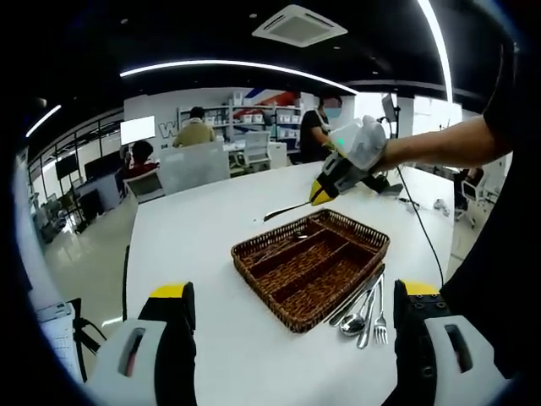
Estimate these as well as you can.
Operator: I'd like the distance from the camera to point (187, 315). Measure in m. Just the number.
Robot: 0.073
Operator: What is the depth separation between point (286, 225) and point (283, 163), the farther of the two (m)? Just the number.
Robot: 2.786
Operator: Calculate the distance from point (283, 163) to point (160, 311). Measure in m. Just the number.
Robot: 3.346
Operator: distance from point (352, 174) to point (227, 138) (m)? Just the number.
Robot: 5.837
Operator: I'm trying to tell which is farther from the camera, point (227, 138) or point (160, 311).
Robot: point (227, 138)
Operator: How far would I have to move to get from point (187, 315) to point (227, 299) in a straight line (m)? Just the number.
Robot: 0.284
